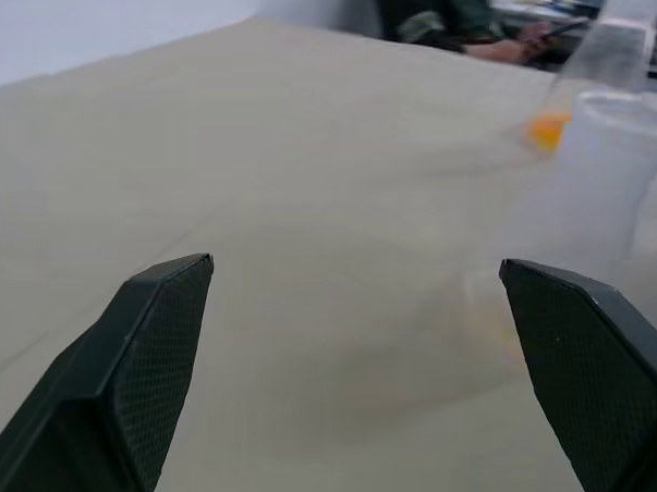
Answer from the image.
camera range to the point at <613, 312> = 6.8 centimetres.
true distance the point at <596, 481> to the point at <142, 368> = 7.3 centimetres.
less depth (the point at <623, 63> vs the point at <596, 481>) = The point at <596, 481>.
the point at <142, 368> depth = 6.4 centimetres.
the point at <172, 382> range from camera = 7.5 centimetres.
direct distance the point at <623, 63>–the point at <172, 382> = 43.7 centimetres.
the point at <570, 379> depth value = 7.4 centimetres.
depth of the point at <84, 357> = 6.0 centimetres.
